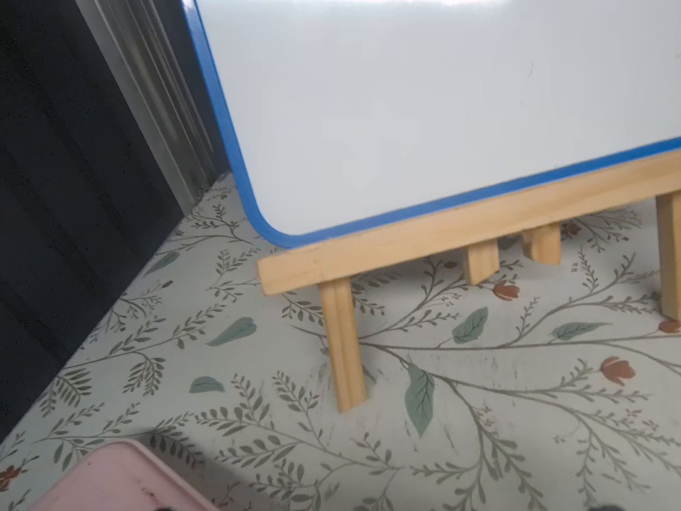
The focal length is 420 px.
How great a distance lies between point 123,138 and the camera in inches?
15.82

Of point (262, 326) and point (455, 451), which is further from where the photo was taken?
point (262, 326)

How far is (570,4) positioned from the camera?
0.16 m

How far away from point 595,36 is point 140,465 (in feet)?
0.81

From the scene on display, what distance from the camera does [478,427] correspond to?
18.5 cm

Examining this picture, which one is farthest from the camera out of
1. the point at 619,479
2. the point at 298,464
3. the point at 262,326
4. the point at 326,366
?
the point at 262,326

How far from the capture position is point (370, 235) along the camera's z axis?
0.17m

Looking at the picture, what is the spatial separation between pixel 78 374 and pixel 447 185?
252 millimetres

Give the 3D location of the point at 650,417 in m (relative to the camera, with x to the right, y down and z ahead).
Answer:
(0.139, 0.068, 0.169)

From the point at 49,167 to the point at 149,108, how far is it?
0.12 meters

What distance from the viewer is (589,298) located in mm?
227

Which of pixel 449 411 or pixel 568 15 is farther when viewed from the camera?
pixel 449 411

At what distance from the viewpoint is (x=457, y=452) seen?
179mm

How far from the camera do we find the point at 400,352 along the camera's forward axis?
230 mm

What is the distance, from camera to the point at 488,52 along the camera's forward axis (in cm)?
16.7

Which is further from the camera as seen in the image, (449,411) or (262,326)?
(262,326)

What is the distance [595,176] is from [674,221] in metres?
0.06

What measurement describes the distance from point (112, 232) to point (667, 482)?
16.04 inches

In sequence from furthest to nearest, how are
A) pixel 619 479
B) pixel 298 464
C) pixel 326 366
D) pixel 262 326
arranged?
pixel 262 326 > pixel 326 366 > pixel 298 464 > pixel 619 479

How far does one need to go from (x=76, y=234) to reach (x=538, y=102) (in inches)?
13.26

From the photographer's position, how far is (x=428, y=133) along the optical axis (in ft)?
0.57

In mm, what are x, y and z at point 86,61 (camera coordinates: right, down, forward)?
(-205, -147, 378)

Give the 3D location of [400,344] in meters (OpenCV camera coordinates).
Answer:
(0.036, 0.048, 0.234)
